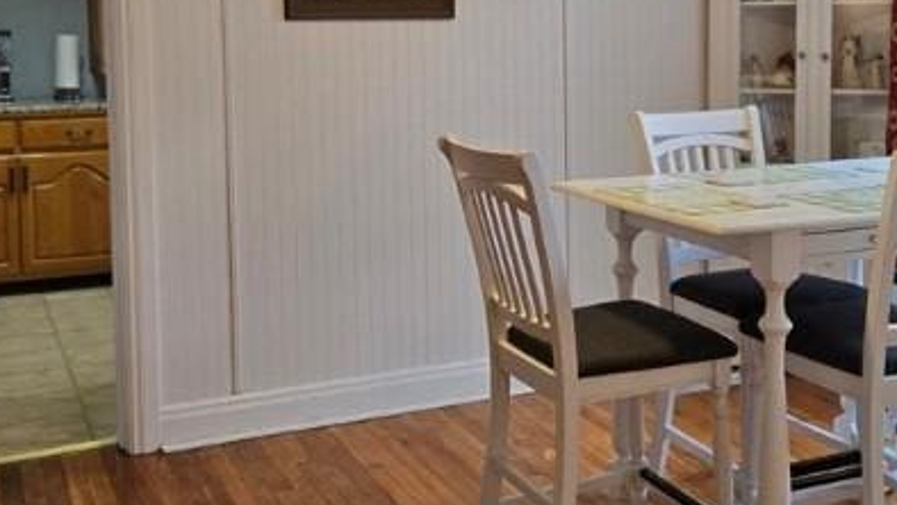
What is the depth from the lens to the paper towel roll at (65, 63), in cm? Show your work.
Opposite edges: (67, 33), (67, 93)
Real size across the view ≈ 31.4 cm
Size in pixels = 93 − 33 = 60 px
Focal length ≈ 1140 px
Distance = focal length × real size ÷ size in pixels = 1140 × 31.4 ÷ 60 = 596.6 cm
